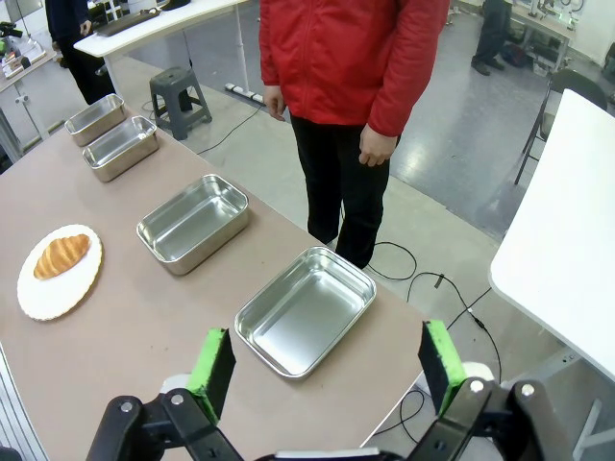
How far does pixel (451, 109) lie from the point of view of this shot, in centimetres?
241.0

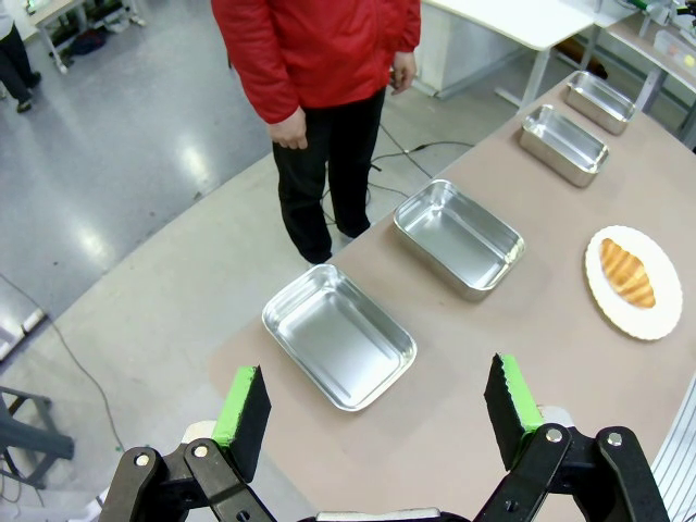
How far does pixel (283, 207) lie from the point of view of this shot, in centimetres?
128.6

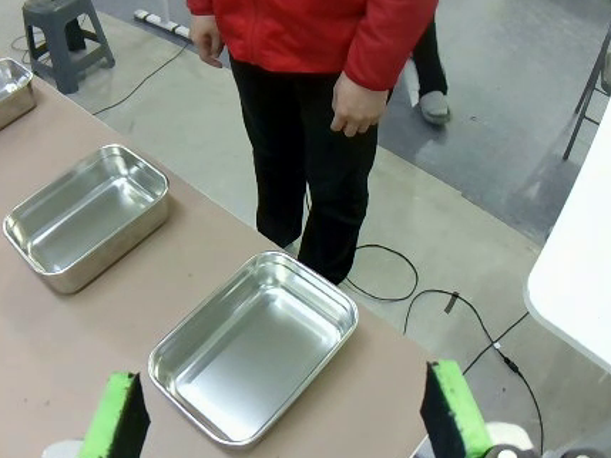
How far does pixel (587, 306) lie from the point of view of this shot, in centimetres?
56.0

